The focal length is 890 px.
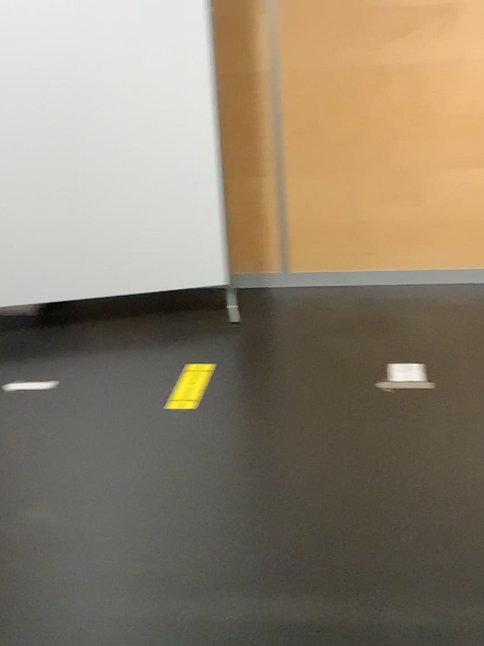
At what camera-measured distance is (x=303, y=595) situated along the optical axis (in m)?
2.25

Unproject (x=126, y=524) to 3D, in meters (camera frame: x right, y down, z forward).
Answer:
(-0.33, 0.57, 2.59)

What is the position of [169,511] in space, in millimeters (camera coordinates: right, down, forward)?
(-211, 547, 2642)

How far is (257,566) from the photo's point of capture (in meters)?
2.37

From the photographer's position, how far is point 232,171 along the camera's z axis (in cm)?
431

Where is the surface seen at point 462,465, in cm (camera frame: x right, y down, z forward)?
(68, 44, 276)

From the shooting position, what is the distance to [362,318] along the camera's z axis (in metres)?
3.98

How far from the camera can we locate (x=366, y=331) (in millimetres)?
3841

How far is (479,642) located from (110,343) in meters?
2.24

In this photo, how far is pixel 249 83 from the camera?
13.7 feet

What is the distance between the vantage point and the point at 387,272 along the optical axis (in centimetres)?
440

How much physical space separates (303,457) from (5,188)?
1859 mm

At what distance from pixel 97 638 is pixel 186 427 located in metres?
1.07

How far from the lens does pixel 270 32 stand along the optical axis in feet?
13.3

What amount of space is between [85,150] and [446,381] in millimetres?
1820

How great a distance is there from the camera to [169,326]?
4.04 m

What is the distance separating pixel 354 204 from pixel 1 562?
251 centimetres
